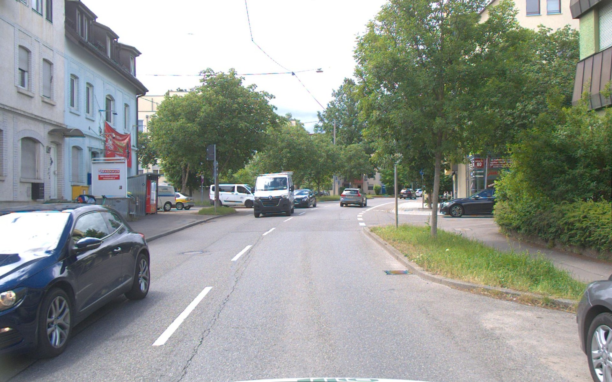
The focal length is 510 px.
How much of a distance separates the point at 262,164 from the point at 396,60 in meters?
44.1

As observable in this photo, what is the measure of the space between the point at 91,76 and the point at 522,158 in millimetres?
20113

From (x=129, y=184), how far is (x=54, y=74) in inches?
356

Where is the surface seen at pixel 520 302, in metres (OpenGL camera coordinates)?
(2.88, -1.50, -7.08)

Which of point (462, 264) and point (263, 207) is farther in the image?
point (263, 207)

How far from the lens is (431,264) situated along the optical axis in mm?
9256

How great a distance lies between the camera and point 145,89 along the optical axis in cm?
3159

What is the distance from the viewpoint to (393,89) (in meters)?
13.4

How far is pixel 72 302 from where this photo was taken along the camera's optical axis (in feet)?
17.5

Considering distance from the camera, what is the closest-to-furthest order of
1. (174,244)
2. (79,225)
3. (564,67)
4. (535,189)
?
(79,225) < (535,189) < (174,244) < (564,67)

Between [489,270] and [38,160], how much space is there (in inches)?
696

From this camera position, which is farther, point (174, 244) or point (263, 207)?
point (263, 207)

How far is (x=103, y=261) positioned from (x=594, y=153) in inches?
394

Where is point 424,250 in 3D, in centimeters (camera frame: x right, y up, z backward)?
(251, -132, -1139)

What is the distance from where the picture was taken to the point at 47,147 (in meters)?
20.3

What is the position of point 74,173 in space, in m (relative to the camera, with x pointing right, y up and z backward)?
(-10.64, 0.62, -23.10)

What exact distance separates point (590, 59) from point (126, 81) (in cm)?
2406

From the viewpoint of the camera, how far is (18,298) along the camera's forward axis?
4.67 metres

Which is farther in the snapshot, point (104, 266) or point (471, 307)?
point (471, 307)

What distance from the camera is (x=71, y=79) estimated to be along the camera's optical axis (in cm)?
2258

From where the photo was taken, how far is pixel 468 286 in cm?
789

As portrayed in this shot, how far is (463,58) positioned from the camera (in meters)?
11.2

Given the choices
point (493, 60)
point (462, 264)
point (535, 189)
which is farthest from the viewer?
point (535, 189)
